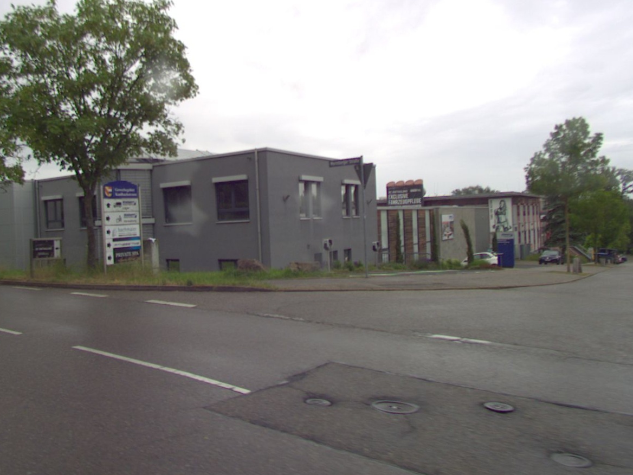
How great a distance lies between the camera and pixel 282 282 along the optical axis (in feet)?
49.8

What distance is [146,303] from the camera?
35.3 ft

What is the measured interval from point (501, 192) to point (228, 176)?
52351 mm

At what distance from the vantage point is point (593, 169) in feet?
96.3

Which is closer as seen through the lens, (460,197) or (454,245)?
(454,245)

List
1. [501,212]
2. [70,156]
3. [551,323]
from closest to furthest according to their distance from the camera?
1. [551,323]
2. [70,156]
3. [501,212]

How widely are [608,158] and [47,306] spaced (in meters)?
28.0

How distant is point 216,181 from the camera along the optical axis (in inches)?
995

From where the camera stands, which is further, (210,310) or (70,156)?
(70,156)

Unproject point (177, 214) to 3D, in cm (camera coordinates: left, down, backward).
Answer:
(712, -112, -2699)

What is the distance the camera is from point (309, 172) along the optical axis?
27541 millimetres

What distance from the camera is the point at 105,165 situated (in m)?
15.4

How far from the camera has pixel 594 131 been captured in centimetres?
2986

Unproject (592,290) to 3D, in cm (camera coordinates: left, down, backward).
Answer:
(-658, 123, -1427)

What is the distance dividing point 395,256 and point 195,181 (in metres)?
17.0

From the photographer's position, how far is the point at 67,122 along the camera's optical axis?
1353cm

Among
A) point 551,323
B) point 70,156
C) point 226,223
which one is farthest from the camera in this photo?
point 226,223

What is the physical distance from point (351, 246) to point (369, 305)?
21.3 metres

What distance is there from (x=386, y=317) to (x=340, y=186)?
22.1m

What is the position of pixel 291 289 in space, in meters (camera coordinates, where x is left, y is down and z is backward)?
(0.62, 1.23, -13.10)

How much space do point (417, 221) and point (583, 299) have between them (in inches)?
1226

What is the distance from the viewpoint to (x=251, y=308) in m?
10.0
